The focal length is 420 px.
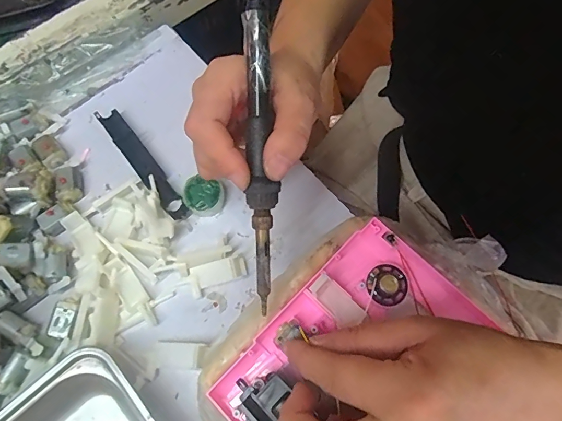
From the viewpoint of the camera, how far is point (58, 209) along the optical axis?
333 millimetres

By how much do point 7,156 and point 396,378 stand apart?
13.55 inches

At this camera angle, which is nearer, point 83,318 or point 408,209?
point 83,318

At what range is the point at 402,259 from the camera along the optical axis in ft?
0.963

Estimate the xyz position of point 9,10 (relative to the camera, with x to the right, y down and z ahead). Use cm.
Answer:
(-26.3, -19.4, 40.1)

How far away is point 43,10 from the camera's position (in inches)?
15.92

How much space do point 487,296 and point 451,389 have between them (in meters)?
0.136

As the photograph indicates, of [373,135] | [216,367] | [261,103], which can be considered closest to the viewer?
[261,103]

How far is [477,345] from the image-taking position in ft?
0.695

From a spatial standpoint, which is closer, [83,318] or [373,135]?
[83,318]

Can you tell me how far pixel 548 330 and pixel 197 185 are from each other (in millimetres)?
345

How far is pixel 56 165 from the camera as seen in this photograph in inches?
13.91

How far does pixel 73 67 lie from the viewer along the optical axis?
0.387 m

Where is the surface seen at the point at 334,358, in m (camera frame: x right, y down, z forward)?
(0.028, 0.075, 0.214)

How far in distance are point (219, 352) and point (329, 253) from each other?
0.326 ft

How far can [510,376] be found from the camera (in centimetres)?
19.8

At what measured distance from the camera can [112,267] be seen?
31.7 cm

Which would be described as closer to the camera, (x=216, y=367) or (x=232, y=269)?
(x=216, y=367)

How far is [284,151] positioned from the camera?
0.235 meters

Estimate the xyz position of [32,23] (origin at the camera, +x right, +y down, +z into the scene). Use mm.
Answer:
(-240, -180, 400)

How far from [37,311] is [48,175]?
0.357 feet

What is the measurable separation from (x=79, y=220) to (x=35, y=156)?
0.230 ft

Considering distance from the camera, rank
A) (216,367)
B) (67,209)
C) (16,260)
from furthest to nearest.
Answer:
1. (67,209)
2. (16,260)
3. (216,367)
